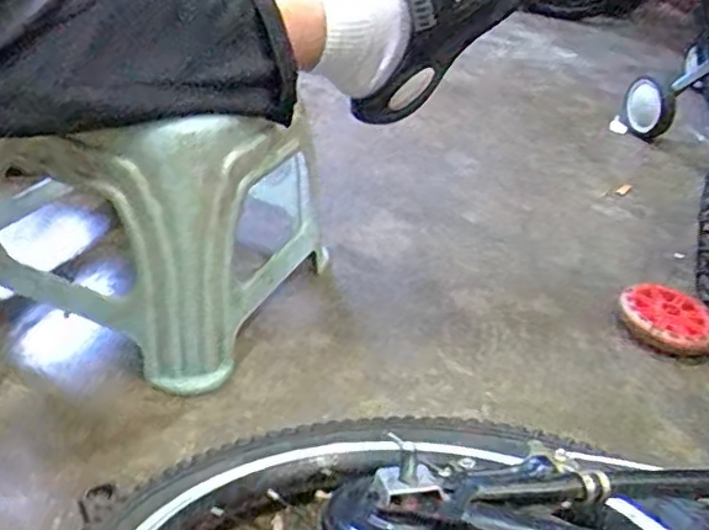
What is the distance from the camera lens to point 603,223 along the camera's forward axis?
3.288ft

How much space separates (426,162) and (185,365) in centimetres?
61.1

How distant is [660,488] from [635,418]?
28.7 cm

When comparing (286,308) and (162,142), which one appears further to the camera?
(286,308)

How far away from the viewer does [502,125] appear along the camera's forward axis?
1277 mm

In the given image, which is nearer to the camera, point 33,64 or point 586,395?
point 33,64

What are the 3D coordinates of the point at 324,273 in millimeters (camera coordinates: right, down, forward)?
(-32, 9, 816)

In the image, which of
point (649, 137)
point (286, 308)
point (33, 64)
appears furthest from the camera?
point (649, 137)

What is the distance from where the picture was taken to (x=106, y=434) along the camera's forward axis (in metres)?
0.58

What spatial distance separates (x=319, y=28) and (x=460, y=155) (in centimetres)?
51.2

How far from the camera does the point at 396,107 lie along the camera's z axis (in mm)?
787

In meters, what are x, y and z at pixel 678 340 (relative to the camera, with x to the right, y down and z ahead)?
(0.333, 0.078, 0.751)

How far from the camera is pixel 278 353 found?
0.69 metres

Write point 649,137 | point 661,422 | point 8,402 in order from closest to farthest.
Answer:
point 8,402 < point 661,422 < point 649,137

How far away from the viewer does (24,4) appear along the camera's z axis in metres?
0.51

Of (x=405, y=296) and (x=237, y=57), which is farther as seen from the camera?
(x=405, y=296)

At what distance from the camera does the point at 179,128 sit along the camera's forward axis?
565mm

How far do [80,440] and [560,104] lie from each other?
1102 mm

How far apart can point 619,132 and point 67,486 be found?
1108mm

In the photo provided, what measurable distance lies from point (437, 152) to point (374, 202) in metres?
0.24

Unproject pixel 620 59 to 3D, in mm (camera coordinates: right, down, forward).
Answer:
(601, -463, 1640)

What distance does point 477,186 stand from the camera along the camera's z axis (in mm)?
1079

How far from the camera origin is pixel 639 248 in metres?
0.93
